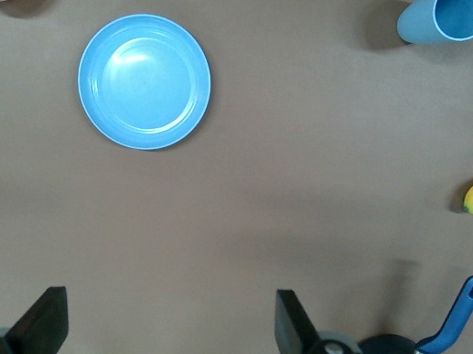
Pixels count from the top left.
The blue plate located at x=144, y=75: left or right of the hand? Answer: left
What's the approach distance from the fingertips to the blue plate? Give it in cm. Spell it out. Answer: forty centimetres
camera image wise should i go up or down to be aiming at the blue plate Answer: up
